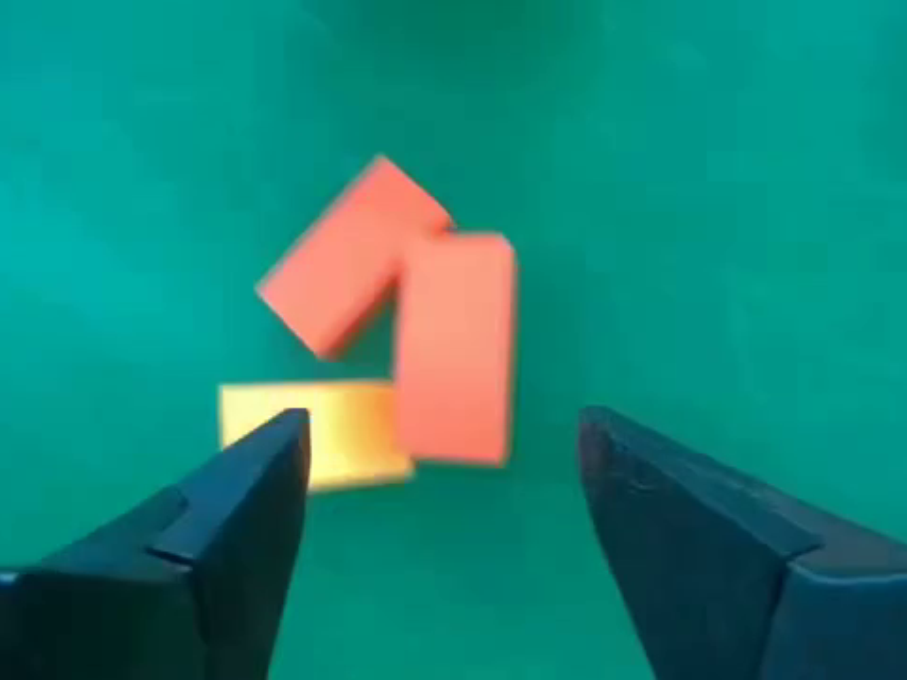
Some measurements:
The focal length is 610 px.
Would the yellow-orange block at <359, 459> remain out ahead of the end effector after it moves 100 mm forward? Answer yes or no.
no

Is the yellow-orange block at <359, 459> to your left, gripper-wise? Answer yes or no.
yes

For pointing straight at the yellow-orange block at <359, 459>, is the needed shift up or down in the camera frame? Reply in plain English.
Should be down.

